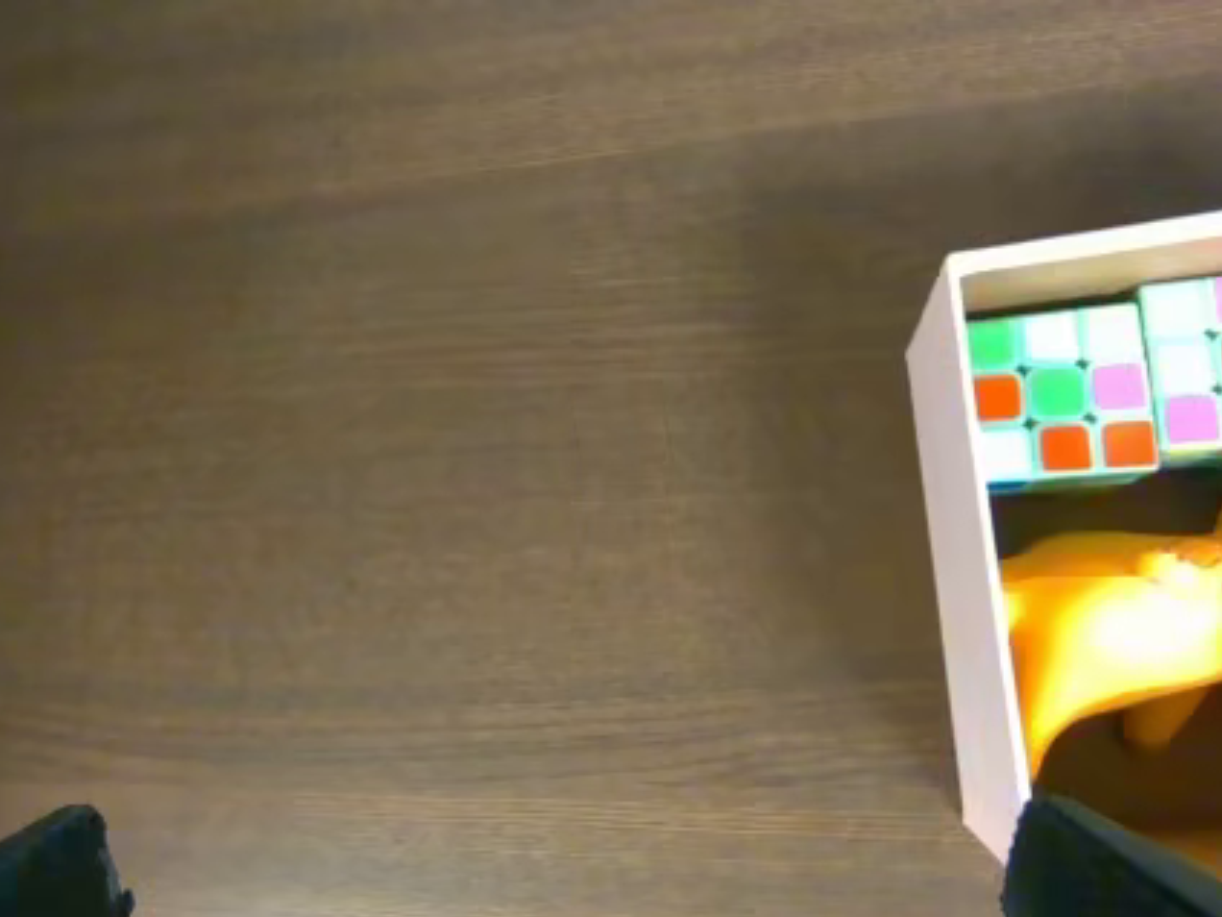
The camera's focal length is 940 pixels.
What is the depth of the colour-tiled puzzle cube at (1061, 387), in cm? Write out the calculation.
Actual span ≈ 5.7 cm
Opposite edges: (1052, 311), (1072, 480)
Span in pixels = √((1072 − 1052)² + (480 − 311)²) = 170 px
Distance from the camera = focal length × actual span ÷ span in pixels = 940 × 5.7 ÷ 170 = 31.5 cm
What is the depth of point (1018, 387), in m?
0.312
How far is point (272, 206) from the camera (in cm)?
45.9
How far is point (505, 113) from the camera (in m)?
0.435
